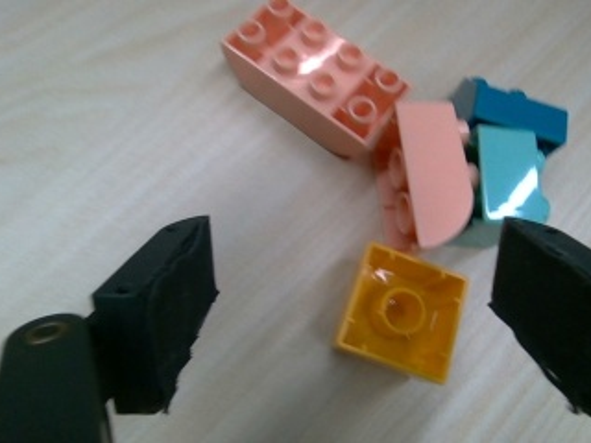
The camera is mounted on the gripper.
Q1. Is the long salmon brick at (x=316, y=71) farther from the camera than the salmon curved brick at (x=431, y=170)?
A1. yes

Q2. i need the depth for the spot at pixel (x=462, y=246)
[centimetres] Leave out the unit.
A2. 14.1

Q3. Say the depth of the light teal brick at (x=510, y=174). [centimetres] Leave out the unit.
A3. 11.8

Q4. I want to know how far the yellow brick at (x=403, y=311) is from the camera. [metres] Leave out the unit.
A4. 0.117

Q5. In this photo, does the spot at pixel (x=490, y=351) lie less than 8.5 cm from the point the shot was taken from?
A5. no

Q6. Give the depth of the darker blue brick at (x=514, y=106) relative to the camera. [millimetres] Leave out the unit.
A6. 127

